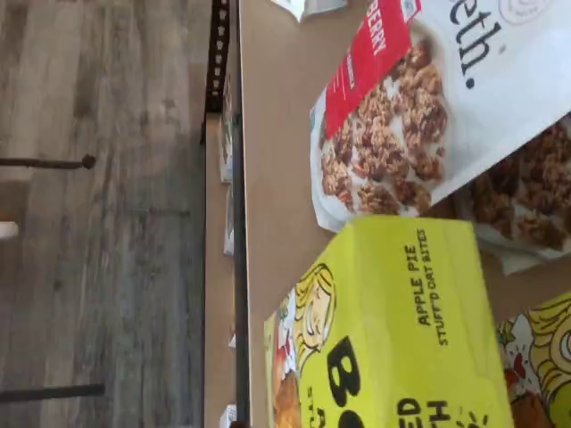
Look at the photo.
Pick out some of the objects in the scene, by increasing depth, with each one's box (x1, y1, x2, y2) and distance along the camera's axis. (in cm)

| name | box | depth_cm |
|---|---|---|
| yellow green snack box | [264, 217, 513, 428] | 17.3 |
| white granola bag | [310, 0, 571, 231] | 25.5 |
| yellow green snack box | [497, 292, 571, 428] | 26.4 |
| white granola bag | [455, 116, 571, 274] | 32.2 |

